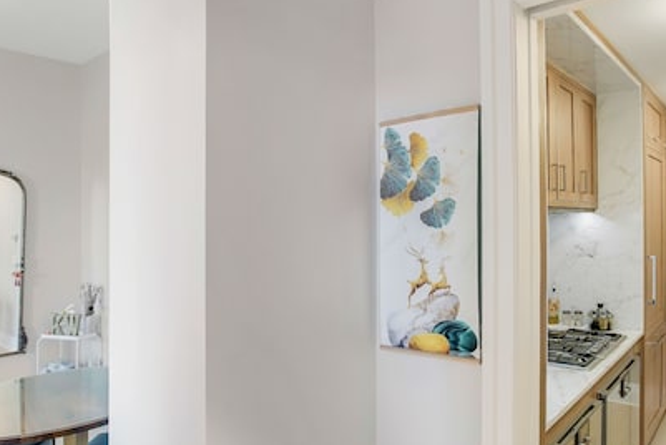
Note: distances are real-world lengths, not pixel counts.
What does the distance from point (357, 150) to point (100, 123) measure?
342 cm

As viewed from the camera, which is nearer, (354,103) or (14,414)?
(354,103)

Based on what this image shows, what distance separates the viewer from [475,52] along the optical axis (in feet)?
4.62

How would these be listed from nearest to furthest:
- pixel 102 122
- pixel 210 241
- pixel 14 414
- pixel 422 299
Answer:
pixel 210 241 → pixel 422 299 → pixel 14 414 → pixel 102 122

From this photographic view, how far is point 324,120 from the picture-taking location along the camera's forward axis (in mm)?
1561

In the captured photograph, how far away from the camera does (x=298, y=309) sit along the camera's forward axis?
149 centimetres

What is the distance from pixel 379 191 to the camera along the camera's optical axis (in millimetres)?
1679

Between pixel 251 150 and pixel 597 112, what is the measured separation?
8.66 ft

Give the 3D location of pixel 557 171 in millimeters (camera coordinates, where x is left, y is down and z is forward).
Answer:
(-1207, -272, 2424)

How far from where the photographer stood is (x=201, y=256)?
1.30 meters

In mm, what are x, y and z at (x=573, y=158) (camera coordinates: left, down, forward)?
(-1412, -375, 2626)

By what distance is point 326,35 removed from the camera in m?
1.57

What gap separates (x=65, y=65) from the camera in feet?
15.0

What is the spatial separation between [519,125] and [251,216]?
31.7 inches

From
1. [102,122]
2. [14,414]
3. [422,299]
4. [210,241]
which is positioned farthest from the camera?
[102,122]

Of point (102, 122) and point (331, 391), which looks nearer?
point (331, 391)

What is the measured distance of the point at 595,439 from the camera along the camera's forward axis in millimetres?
2004

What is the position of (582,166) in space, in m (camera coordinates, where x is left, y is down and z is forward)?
(-1.53, -0.34, 2.75)

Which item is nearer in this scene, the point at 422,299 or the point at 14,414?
the point at 422,299

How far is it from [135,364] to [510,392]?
1.12 m

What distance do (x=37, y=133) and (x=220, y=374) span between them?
3.98 m

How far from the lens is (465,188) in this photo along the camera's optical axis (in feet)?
4.69

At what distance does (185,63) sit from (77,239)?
3743 millimetres
